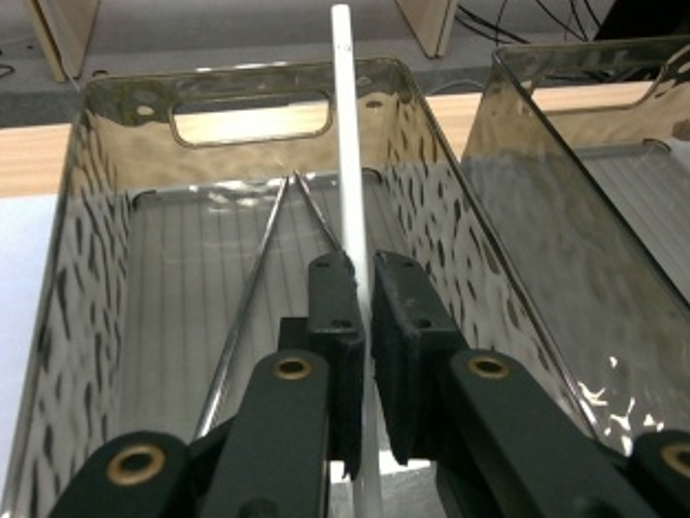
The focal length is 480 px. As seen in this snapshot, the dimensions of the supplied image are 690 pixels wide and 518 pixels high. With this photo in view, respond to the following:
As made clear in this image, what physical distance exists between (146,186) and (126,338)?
9.7 cm

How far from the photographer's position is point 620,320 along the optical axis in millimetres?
190

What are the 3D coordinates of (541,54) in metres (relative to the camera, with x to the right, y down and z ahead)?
(0.105, -0.111, 0.262)

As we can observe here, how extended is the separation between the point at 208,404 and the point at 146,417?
0.026 meters

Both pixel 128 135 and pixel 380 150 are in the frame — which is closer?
pixel 128 135

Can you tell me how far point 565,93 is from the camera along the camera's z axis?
1.001 ft

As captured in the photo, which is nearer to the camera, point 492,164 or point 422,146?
point 422,146

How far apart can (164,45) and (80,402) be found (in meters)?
1.797

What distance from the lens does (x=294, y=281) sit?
24.5 centimetres

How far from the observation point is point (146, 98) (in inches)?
9.15

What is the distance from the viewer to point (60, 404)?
143 mm

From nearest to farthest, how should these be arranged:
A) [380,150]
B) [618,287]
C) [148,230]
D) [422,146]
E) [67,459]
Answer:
[67,459] → [618,287] → [422,146] → [148,230] → [380,150]

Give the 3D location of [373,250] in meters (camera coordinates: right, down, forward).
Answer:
(0.015, -0.005, 0.260)

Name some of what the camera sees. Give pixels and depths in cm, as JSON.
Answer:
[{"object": "thin metal rod", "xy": [248, 300], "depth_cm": 23.4}, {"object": "white stick", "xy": [347, 159], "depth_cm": 15.4}]

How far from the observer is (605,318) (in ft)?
0.647

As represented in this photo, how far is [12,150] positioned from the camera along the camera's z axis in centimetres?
32.4

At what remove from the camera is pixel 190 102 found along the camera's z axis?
23.9 cm

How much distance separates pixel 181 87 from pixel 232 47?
1624 millimetres
